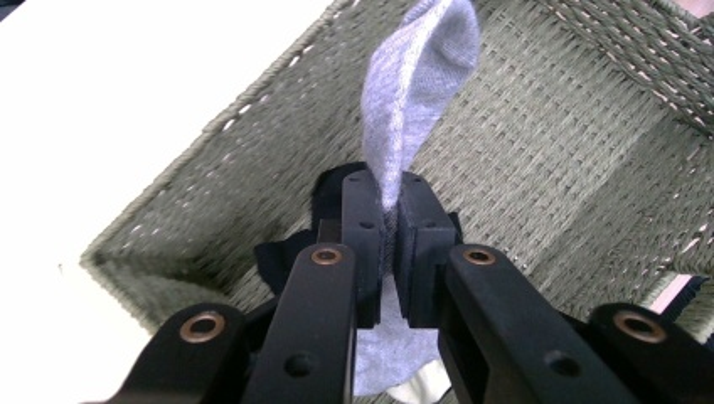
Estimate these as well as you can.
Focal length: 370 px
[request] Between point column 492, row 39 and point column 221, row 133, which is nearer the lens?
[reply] point column 221, row 133
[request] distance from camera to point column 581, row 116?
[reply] 12.3 inches
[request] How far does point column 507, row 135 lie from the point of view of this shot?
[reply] 12.3 inches
